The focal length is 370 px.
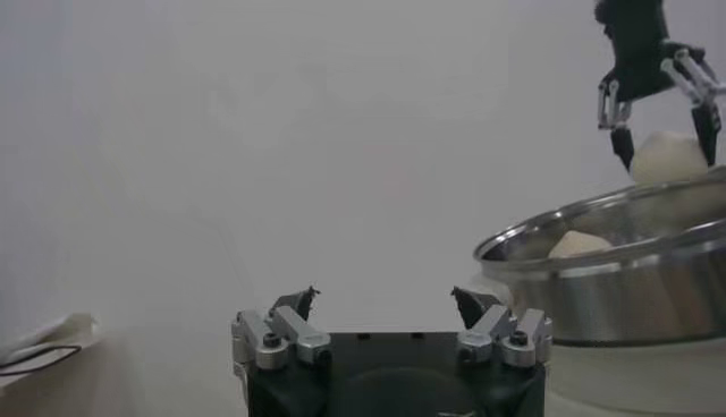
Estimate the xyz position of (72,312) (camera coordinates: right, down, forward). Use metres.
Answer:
(-0.512, 0.178, 0.645)

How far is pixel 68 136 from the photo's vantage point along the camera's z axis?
647mm

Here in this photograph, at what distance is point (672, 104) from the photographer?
680 millimetres

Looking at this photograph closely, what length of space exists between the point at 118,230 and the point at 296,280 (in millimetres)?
327

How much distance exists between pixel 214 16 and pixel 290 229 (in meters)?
0.397

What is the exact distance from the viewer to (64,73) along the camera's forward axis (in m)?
0.644

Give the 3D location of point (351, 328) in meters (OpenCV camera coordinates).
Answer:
(-0.025, 0.215, 0.681)

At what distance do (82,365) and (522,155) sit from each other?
34.51 inches

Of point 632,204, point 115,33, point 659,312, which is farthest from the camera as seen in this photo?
point 115,33

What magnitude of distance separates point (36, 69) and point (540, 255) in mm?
867

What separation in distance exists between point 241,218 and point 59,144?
1.118 ft

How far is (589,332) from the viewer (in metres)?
0.288

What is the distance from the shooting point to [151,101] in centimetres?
65.1

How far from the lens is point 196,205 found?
659mm

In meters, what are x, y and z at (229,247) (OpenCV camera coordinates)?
(-0.241, 0.067, 0.665)

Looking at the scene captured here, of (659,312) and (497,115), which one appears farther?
(497,115)

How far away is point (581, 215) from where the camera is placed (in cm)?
49.1

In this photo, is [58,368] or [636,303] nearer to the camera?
[636,303]

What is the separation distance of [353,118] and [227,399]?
0.559 m

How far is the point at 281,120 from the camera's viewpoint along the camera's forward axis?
0.659m

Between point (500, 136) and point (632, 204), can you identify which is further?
point (500, 136)

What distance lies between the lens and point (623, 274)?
0.878ft

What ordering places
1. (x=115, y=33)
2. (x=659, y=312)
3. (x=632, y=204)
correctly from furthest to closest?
(x=115, y=33)
(x=632, y=204)
(x=659, y=312)
